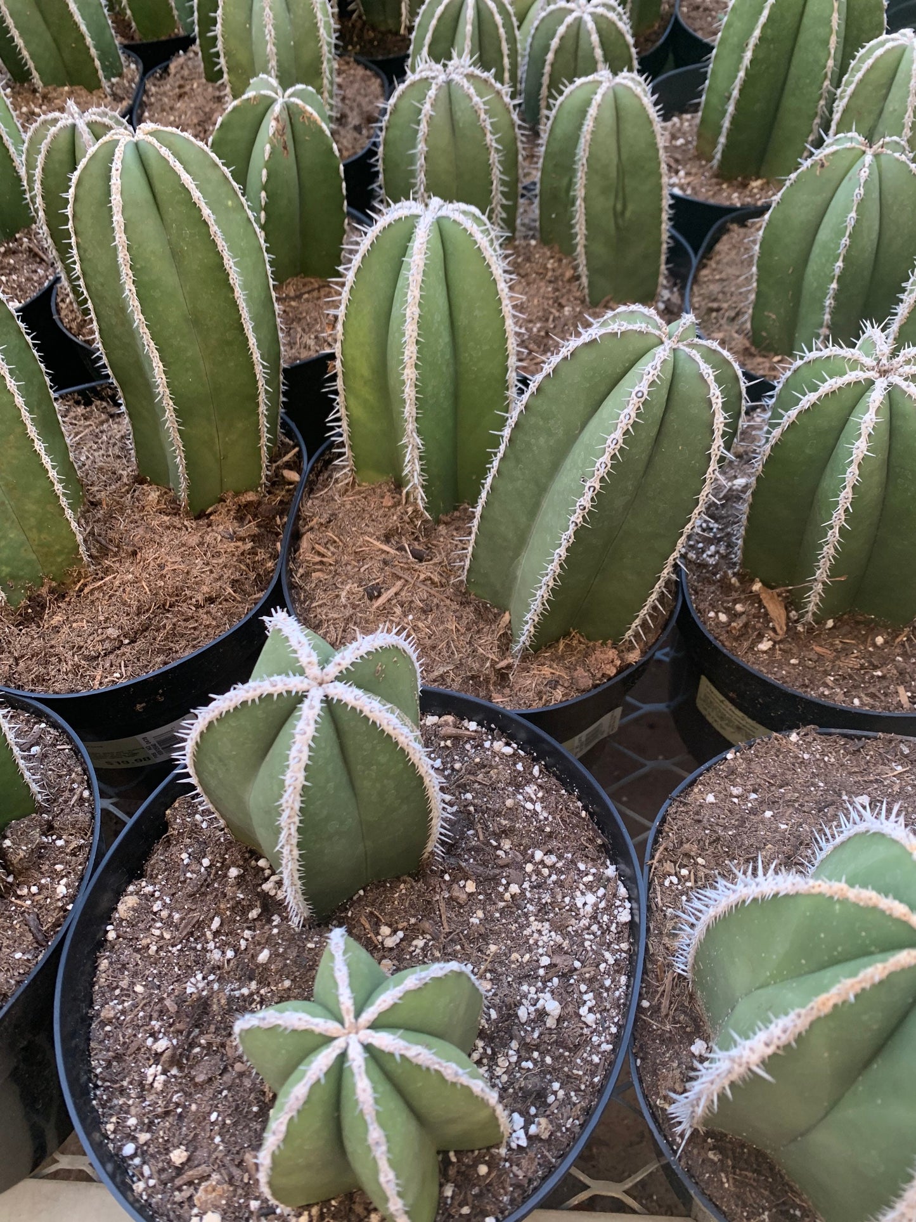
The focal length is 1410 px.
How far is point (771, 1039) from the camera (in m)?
0.430
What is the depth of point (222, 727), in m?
0.480
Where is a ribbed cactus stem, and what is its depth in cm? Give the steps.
Pixel: (606, 187)
Edge pixels: (596, 72), (618, 300)
Span in pixels = √((618 − 596)² + (300 − 72)²) = 229 px
Real span ≈ 11.9 cm
Distance = focal length × real span ÷ span in pixels = 1410 × 11.9 ÷ 229 = 73.3 cm
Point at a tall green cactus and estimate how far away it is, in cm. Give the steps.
Pixel: (180, 311)
Edge pixels: (139, 127), (227, 490)
Span in pixels = √((227 − 139)² + (490 − 127)²) = 374 px
Real span ≈ 15.8 cm
Distance = focal length × real span ÷ span in pixels = 1410 × 15.8 ÷ 374 = 59.6 cm
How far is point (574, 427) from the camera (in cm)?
54.0
